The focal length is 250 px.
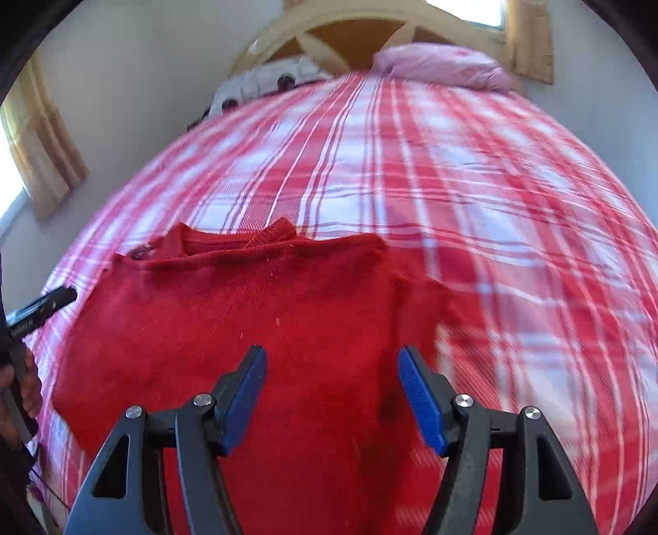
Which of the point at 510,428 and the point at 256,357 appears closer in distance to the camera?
the point at 510,428

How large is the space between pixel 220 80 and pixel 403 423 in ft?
6.50

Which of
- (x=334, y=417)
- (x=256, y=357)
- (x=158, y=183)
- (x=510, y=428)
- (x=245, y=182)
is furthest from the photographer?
(x=158, y=183)

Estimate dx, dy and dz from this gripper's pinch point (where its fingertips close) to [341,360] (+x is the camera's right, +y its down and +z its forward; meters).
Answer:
(0.005, 0.010, 0.020)

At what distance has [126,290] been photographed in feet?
0.77

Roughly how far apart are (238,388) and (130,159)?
1.87 metres

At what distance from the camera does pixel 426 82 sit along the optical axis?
66.5cm

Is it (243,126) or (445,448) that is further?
(243,126)

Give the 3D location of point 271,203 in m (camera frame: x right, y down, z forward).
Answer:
(-0.070, -0.095, 0.284)

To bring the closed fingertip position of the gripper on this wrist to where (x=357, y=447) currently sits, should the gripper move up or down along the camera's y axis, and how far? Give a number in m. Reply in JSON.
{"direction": "down", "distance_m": 0.049}

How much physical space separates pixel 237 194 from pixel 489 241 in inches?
12.05

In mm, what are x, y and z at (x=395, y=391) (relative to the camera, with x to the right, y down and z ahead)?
(36, 60, 130)

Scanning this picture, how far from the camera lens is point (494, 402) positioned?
0.391ft

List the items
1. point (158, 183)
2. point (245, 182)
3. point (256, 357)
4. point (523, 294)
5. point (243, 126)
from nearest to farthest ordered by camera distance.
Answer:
point (256, 357) → point (523, 294) → point (245, 182) → point (158, 183) → point (243, 126)

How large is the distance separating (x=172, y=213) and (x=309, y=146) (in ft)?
0.81

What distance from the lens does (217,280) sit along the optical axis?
211 mm

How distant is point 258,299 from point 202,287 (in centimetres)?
6.3

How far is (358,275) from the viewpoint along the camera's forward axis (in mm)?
188

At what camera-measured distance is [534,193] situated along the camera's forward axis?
0.23m

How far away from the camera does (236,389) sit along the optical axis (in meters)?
0.08

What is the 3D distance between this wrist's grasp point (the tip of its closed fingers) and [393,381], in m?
0.04

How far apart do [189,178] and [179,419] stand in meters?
0.48

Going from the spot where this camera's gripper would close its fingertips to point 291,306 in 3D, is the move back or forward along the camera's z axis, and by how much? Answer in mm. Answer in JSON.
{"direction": "forward", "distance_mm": 56}

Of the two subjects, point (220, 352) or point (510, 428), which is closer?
point (510, 428)

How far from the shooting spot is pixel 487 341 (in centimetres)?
14.5

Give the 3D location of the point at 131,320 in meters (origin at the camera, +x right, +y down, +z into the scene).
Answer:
(-0.211, 0.039, 0.205)

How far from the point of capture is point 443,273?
0.18 m
